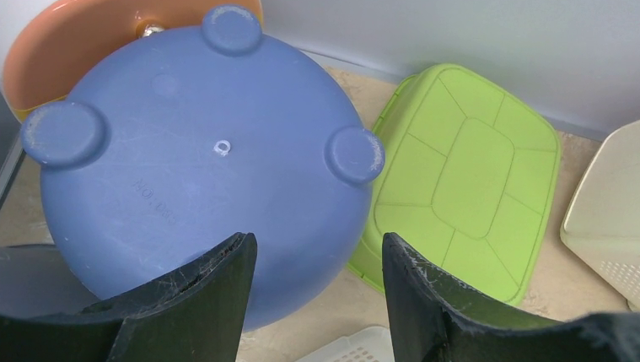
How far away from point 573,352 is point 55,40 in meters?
0.313

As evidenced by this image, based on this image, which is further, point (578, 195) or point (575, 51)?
point (578, 195)

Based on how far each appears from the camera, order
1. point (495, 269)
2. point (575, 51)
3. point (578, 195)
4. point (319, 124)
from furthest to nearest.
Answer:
point (578, 195)
point (575, 51)
point (495, 269)
point (319, 124)

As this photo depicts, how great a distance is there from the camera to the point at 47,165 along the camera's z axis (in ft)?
0.616

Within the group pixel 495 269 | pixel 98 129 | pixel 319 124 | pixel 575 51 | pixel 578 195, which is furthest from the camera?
pixel 578 195

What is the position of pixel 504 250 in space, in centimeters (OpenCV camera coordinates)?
(23.0, 8.6, 44.0)

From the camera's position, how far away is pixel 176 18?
0.293 metres

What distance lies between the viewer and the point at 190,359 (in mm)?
82

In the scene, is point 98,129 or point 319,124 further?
point 319,124

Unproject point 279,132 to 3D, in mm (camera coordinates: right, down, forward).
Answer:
(-24, -29, 219)

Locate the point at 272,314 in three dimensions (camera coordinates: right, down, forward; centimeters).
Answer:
(-2.7, 7.6, 21.0)

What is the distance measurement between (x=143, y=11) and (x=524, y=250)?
475mm

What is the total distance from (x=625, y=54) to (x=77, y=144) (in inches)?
24.91

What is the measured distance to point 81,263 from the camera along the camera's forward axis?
189 millimetres

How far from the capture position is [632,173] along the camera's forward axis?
0.514 meters

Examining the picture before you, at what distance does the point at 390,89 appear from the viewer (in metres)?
0.576

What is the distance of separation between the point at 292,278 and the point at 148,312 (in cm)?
14.1

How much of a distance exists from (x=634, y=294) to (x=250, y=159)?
607 millimetres

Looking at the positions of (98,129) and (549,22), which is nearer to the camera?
(98,129)

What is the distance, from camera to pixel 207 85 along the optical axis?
0.717 feet

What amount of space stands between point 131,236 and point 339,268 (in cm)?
11.9

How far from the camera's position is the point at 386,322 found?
1.522 feet

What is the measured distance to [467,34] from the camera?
0.490 m
